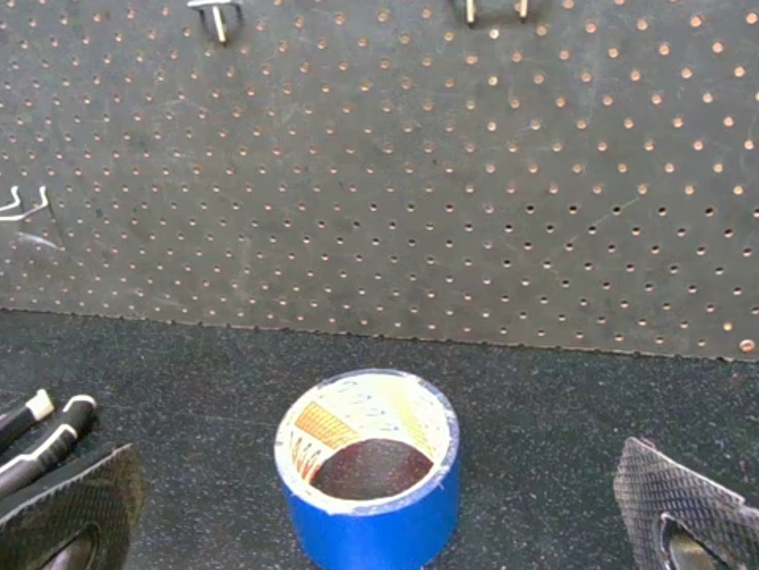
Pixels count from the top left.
If the arm swaps the places of the pliers at pixel (22, 472) and the tape at pixel (369, 466), which way does the tape at pixel (369, 466) travel in the image, left or right?
left
If someone said the tape at pixel (369, 466) is to the right of the pliers at pixel (22, 472) in this photo, would they be wrong?
no
